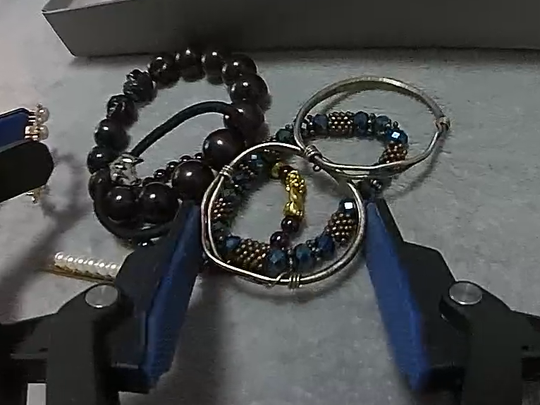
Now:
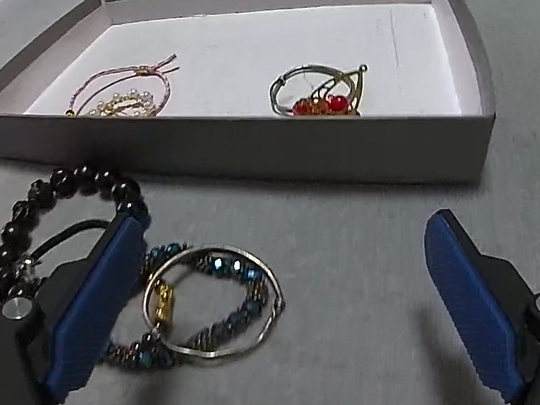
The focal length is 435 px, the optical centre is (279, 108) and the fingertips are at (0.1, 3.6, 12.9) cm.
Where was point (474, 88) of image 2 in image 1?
out of view
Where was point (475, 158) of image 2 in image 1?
out of view
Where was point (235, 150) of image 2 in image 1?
[367, 12]
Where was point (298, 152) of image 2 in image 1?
[438, 12]
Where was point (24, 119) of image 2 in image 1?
[117, 5]
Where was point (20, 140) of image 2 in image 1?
[112, 31]
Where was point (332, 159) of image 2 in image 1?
[478, 19]
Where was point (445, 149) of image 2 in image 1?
out of view
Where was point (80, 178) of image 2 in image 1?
[183, 62]
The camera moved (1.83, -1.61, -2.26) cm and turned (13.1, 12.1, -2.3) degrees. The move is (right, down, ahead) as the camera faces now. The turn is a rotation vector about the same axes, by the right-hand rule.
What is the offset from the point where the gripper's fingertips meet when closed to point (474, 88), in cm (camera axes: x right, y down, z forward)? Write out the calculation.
In image 1: out of view, so can't triangulate
Depth by eye ≈ 19.5 cm
Right of the camera ≈ 9.4 cm
Down from the camera ≈ -0.9 cm
From the fingertips = (right, down, depth) - fingertips = (9.4, -0.9, 19.5) - (0.1, 3.6, 12.9) = (9.3, -4.5, 6.6) cm
Between the fingers? no
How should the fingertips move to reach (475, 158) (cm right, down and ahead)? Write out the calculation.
In image 1: out of view, so can't triangulate
Depth by eye ≈ 16.4 cm
Right of the camera ≈ 8.0 cm
Down from the camera ≈ 2.1 cm
From the fingertips = (right, down, depth) - fingertips = (8.0, 2.1, 16.4) - (0.1, 3.6, 12.9) = (7.9, -1.5, 3.5) cm
Between the fingers? no
